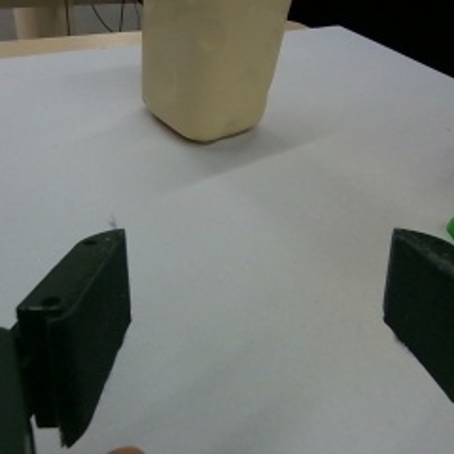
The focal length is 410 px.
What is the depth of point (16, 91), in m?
0.340
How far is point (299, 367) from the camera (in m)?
0.192
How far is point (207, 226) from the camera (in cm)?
25.4
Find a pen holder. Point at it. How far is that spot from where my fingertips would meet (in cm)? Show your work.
Where the fingertips would meet: pixel (259, 254), depth: about 11.4 cm
Pen holder: pixel (209, 38), depth: about 25.9 cm
Forward = object depth - fingertip depth = 25.9 - 11.4 = 14.5 cm
Right of the fingertips: about -2.0 cm
Down from the fingertips: about -12.7 cm
Straight-line distance = sqrt(forward^2 + right^2 + down^2) = sqrt(14.5^2 + (-2.0)^2 + (-12.7)^2) = 19.4 cm
